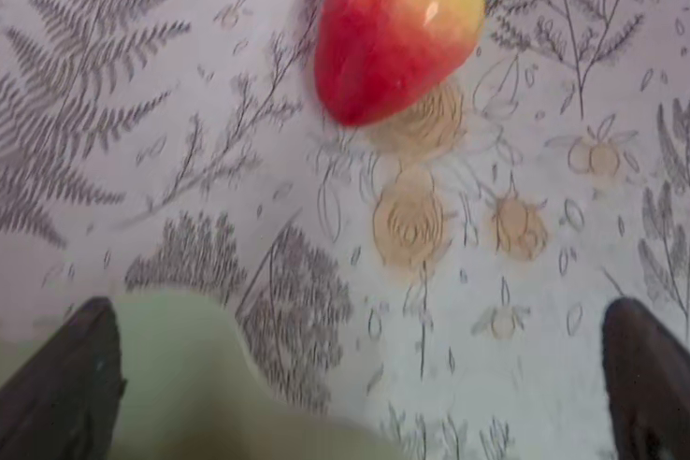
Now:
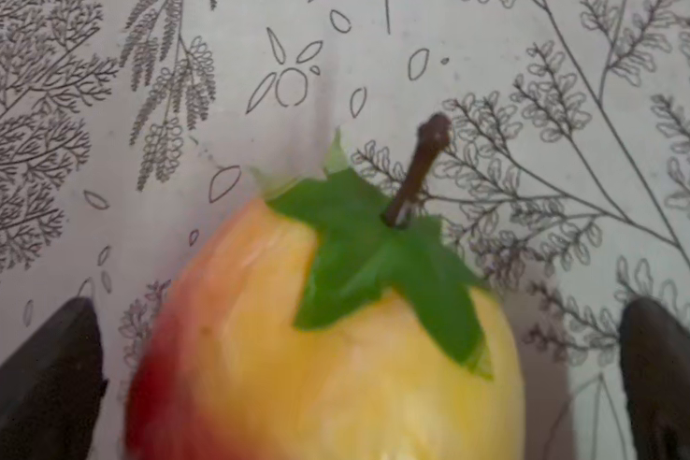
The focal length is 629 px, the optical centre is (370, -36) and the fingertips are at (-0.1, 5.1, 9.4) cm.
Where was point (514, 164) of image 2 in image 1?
out of view
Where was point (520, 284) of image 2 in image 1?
[493, 15]
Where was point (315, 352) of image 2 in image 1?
out of view
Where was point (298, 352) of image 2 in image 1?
out of view
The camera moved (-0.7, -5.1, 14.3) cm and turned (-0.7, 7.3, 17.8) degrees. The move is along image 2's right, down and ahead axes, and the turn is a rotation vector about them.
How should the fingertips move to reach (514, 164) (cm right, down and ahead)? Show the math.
In image 1: out of view, so can't triangulate
Estimated depth ~ 12.5 cm
Right of the camera ~ 2.9 cm
Down from the camera ~ 3.7 cm
Offset = (right, down, depth) - fingertips = (2.9, 3.7, 12.5) - (-0.1, 5.1, 9.4) = (3.0, -1.4, 3.1) cm
Would the fingertips close on that exact spot? no
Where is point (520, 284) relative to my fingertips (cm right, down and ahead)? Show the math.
In image 1: (493, 15)
Lens distortion: small
Without the rotation = (493, 15) rotated by (0.7, -7.3, -17.8) degrees = (421, -21)
Shift in y = -21 - 284 = -305 px
Pixels from centre = -21 - (-36) = 15 px
Depth = (focal length * move down - pixels from centre * move ahead) / shift = (629 * (-5.1) - 15 * 14.3) / (-305) = (-3207.9 - 214.5) / (-305) = -3422.4 / (-305) = 11.2 cm
Right of the camera ~ 2.7 cm
Down from the camera ~ 5.3 cm
Offset = (right, down, depth) - fingertips = (2.7, 5.3, 11.2) - (-0.1, 5.1, 9.4) = (2.8, 0.2, 1.8) cm
Would the fingertips close on that exact spot? maybe
